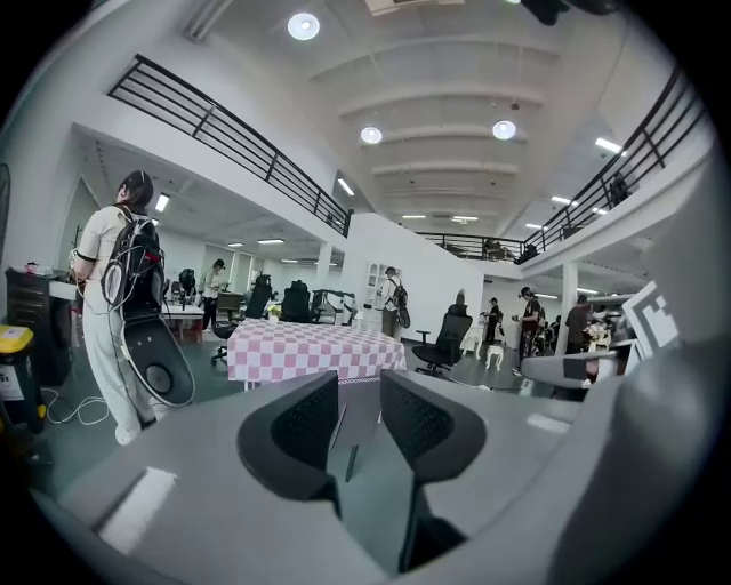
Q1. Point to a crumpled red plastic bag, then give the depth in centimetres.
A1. Not in frame

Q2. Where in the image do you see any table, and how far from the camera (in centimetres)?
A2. (314, 349), 98 cm

